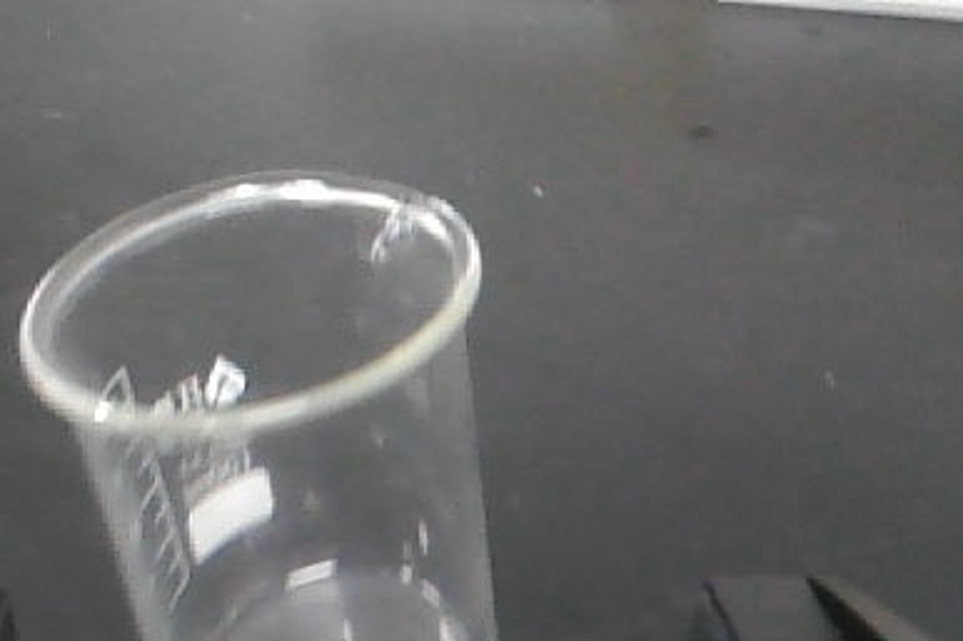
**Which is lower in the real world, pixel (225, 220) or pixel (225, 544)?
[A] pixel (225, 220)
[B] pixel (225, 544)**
[B]

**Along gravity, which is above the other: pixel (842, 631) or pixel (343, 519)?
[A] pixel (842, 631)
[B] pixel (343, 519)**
[A]

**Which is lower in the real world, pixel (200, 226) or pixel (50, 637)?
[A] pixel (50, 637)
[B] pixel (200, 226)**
[A]

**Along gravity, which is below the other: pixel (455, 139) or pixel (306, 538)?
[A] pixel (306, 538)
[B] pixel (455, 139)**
[B]

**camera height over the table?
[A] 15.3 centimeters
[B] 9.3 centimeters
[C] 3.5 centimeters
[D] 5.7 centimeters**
[A]

